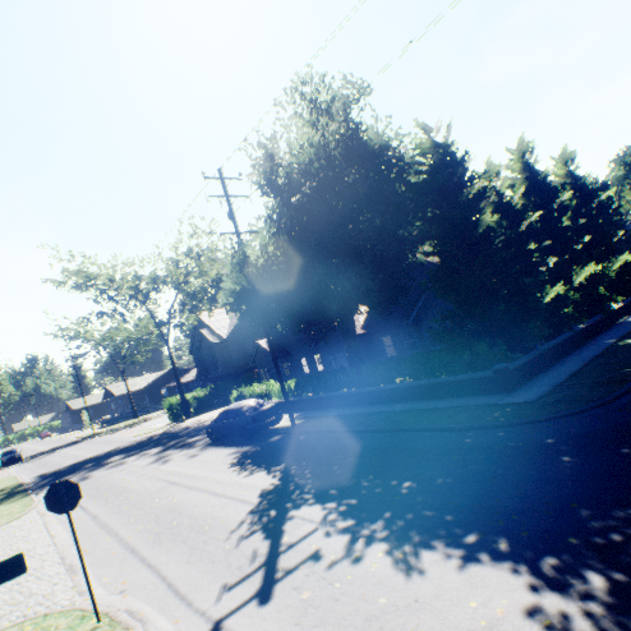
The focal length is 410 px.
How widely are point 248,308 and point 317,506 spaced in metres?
13.5

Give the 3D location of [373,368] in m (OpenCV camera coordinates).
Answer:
(2.57, 2.47, 18.46)

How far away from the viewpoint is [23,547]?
11021 mm

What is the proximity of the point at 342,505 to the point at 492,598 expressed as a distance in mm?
4058

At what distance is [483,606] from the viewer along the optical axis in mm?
4483

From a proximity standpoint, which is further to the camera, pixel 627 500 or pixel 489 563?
pixel 627 500

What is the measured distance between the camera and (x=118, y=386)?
7010 cm

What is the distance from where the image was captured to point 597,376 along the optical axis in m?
12.7

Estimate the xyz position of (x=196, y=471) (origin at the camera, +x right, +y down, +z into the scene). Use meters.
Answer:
(-4.56, 5.98, 14.87)

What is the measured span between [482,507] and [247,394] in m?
21.4

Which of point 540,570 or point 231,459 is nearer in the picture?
point 540,570

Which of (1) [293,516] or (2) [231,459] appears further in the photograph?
(2) [231,459]

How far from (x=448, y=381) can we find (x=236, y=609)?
11.6 meters

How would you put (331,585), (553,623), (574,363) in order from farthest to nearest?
1. (574,363)
2. (331,585)
3. (553,623)

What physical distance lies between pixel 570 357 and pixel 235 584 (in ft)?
51.0

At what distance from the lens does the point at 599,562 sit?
4.74 m

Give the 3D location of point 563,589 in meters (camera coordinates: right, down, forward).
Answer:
(2.74, 3.05, 4.45)

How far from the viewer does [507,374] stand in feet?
45.4

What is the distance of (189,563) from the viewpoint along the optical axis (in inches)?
291

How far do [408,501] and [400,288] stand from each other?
12.6 meters

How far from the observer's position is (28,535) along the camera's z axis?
39.9 feet

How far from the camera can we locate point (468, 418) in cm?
1187

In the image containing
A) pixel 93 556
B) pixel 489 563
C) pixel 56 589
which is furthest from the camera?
pixel 93 556
